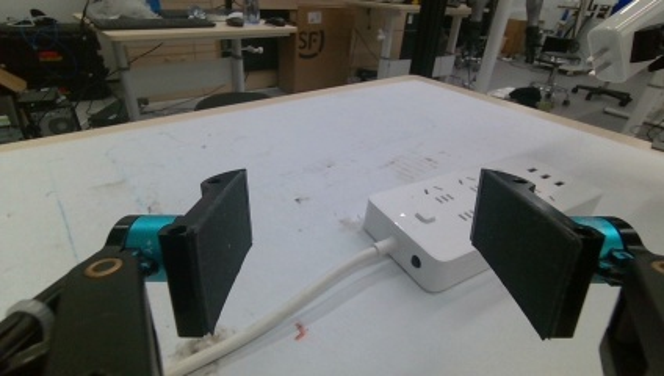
Point 46,85 — depth?
2163 millimeters

Estimate the camera's range to point 495,348.
198 millimeters

Camera-to-point 357,138 range?
444 millimeters

In terms of distance from the camera, by what margin does point 346,104 exceed point 351,314?
351 millimeters

